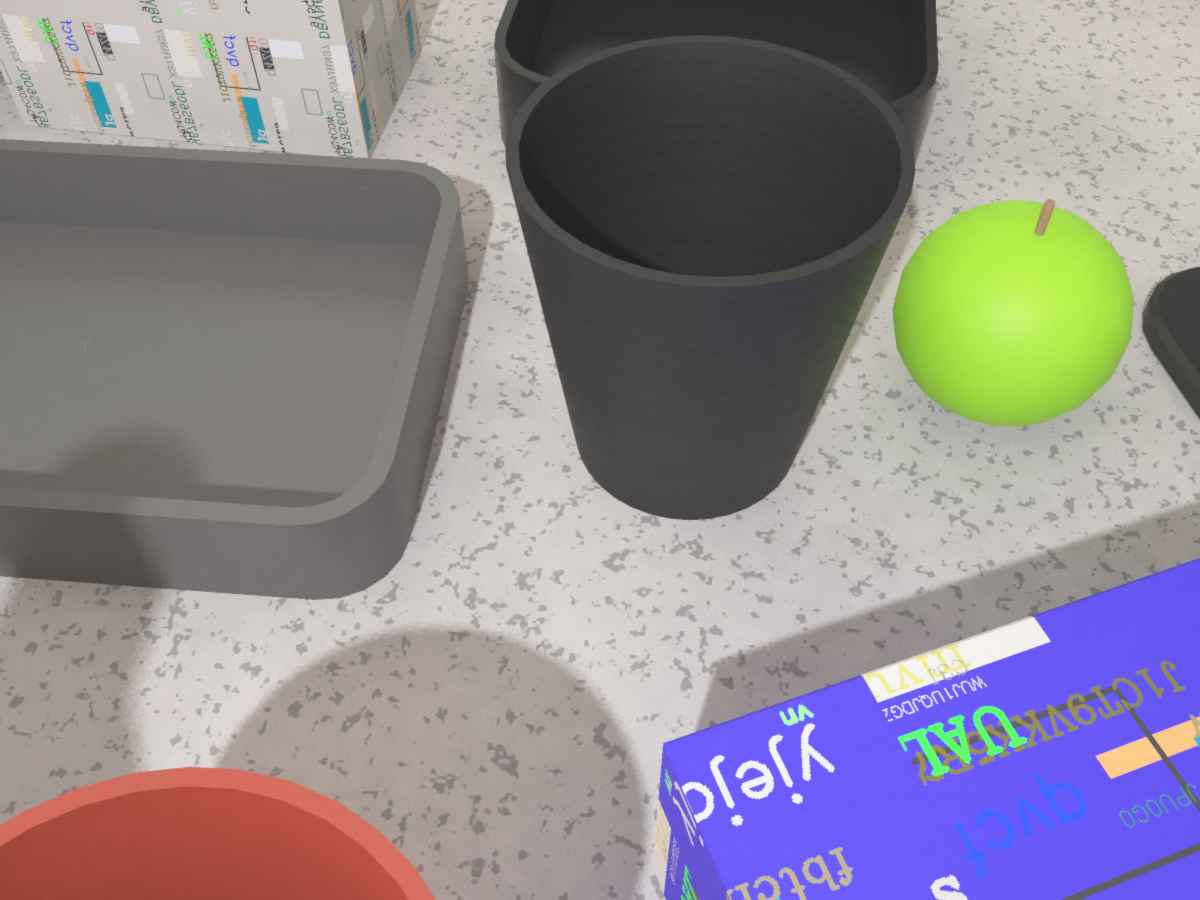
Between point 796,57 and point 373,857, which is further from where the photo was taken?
point 796,57

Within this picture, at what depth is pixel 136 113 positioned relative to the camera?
0.421 meters

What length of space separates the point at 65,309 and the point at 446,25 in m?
0.197

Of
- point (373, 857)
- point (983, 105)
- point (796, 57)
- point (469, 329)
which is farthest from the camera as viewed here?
point (983, 105)

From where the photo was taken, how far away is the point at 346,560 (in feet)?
0.965

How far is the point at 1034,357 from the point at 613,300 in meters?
0.120

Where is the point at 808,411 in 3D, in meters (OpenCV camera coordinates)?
(0.052, -0.010, 0.297)

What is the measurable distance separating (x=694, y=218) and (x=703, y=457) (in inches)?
2.89

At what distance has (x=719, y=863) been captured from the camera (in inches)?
7.78

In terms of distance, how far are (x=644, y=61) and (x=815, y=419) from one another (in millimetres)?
113

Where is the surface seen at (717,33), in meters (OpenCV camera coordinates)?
(0.046, -0.164, 0.466)

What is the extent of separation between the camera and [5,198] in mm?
387

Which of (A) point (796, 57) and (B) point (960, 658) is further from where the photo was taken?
(A) point (796, 57)

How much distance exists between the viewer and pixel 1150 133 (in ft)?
1.407

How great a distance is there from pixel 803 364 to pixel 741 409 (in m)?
0.018

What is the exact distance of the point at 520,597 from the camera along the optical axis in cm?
30.5

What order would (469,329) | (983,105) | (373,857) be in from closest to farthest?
(373,857) < (469,329) < (983,105)

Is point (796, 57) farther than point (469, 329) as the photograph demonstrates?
No

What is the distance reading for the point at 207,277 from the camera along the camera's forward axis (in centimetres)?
37.8

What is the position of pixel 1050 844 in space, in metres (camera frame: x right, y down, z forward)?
(0.076, 0.067, 0.199)

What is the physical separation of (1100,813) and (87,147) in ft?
1.112

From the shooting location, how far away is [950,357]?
31.0cm

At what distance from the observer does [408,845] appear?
264 millimetres
